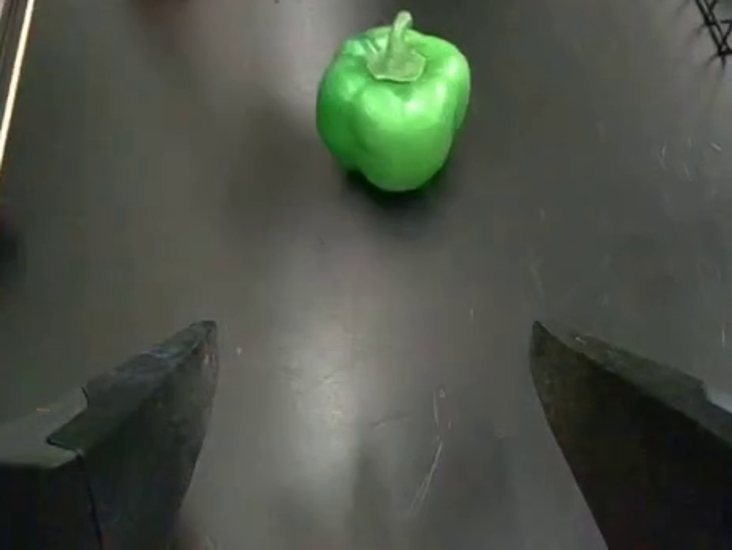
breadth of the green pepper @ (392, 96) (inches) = 3
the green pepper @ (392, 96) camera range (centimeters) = 24
